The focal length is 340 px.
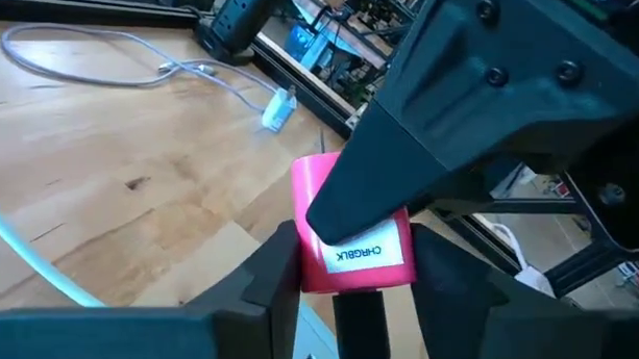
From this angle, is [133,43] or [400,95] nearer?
[400,95]

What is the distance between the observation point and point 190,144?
32.1cm

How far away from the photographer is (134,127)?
294 millimetres

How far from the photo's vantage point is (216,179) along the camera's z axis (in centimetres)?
30.7

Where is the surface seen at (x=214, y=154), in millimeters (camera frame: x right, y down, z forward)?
(-103, -24, 331)

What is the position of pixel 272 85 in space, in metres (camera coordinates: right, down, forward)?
(-0.074, -0.149, 0.536)

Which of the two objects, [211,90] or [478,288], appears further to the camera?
[211,90]

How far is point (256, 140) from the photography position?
0.395 metres

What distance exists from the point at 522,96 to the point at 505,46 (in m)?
0.013

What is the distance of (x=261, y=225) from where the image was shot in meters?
0.300

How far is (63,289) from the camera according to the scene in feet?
0.577

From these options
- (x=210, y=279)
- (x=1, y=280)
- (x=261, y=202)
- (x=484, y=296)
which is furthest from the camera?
(x=261, y=202)

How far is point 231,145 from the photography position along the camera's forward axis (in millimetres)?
360

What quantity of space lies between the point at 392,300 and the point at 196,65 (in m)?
0.368

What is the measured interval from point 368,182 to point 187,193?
8.79 inches

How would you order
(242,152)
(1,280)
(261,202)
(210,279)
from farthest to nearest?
(242,152) > (261,202) > (210,279) > (1,280)

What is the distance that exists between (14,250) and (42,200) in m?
0.037

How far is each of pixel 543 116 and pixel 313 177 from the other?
59mm

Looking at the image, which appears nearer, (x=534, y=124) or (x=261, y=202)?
(x=534, y=124)

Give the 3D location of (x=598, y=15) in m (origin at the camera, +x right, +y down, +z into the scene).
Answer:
(0.060, -0.035, 0.072)

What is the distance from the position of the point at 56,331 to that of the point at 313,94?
55.2cm

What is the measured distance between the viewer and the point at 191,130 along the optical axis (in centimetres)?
33.6

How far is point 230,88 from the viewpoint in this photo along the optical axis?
0.445 metres
